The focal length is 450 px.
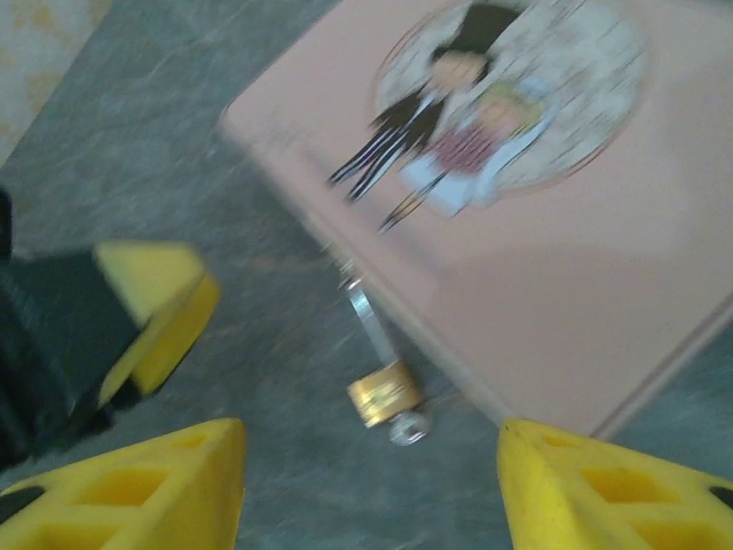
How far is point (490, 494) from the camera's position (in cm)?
21.4

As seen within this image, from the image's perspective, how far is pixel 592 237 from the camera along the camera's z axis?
0.520 feet

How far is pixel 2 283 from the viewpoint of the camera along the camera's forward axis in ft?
0.505

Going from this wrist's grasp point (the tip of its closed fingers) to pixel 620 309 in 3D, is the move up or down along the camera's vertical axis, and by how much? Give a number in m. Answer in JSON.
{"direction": "up", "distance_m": 0.022}

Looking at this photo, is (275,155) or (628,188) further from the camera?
(275,155)

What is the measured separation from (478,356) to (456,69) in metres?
0.133

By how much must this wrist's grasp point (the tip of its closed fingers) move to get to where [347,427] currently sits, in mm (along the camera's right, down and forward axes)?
(-14, 52, 156)

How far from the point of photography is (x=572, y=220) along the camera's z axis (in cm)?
16.3

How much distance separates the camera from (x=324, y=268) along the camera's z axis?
29.2cm

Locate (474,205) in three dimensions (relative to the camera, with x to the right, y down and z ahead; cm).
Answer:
(4.1, -2.6, 17.8)

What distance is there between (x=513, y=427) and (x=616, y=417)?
72 mm

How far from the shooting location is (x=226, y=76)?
0.404 meters

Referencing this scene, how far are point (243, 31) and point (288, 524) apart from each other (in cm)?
41.4

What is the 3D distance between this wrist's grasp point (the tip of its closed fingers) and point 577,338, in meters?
0.089

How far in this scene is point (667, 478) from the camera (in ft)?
0.219

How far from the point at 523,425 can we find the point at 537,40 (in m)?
0.179

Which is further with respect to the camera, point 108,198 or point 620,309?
point 108,198

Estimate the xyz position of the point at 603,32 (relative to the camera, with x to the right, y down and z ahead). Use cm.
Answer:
(9.8, -10.1, 18.7)

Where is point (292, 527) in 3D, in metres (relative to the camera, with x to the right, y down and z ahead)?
(-0.042, 0.138, 0.239)

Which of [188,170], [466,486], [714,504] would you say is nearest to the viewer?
[714,504]

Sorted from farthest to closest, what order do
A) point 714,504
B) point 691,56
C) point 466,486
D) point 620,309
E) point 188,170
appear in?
point 188,170 > point 466,486 > point 691,56 > point 620,309 > point 714,504

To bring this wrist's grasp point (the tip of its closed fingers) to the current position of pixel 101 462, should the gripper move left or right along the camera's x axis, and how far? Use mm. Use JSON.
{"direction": "left", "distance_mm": 44}

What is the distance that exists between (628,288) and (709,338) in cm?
2.7

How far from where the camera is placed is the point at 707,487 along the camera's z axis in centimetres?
6.4

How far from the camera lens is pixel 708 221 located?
148 millimetres

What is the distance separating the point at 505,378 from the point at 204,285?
0.500ft

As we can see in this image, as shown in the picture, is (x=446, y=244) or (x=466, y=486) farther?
(x=466, y=486)
